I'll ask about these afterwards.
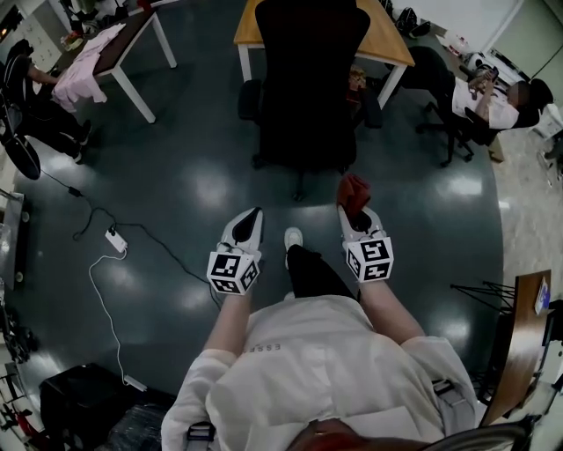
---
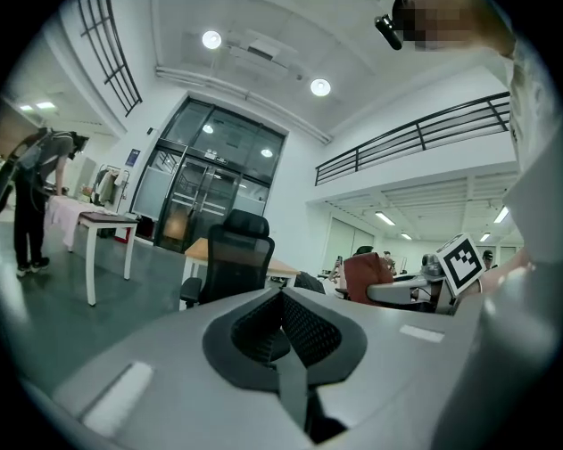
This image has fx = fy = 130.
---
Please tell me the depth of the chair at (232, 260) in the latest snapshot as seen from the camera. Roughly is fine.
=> Depth: 0.9 m.
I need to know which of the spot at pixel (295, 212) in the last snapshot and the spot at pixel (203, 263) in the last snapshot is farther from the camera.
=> I'd go with the spot at pixel (295, 212) in the last snapshot.
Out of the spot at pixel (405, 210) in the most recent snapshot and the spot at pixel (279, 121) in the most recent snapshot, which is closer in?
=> Pretty sure it's the spot at pixel (405, 210) in the most recent snapshot.
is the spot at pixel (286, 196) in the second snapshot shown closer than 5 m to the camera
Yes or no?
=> Yes.
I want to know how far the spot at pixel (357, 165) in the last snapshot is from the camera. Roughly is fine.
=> About 2.8 m.
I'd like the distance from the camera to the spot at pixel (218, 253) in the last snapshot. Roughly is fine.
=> The camera is 0.9 m from the spot at pixel (218, 253) in the last snapshot.
